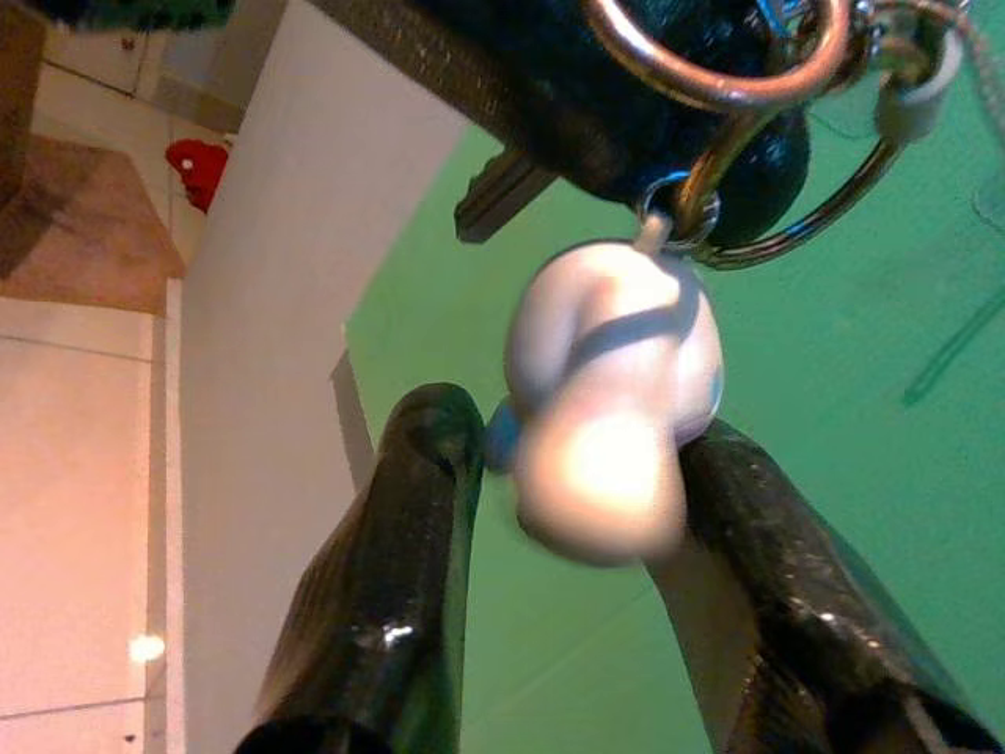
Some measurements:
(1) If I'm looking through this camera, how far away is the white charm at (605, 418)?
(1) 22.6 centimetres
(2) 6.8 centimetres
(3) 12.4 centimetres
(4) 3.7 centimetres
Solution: (2) 6.8 centimetres
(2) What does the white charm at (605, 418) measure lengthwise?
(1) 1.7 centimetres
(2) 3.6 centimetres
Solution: (2) 3.6 centimetres
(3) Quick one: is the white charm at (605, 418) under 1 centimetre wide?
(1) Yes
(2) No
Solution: (2) No
